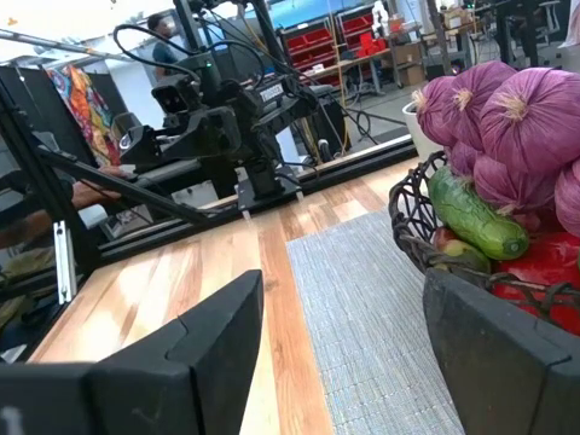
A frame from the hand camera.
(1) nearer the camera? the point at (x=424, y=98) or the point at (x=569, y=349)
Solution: point at (x=569, y=349)
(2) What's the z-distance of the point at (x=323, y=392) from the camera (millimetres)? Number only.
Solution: 300
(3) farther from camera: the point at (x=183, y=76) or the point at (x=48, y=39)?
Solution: point at (x=48, y=39)
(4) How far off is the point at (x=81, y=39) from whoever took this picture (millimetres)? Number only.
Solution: 3499
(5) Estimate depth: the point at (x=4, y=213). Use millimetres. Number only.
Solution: 766
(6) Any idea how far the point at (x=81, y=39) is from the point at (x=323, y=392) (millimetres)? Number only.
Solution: 4079
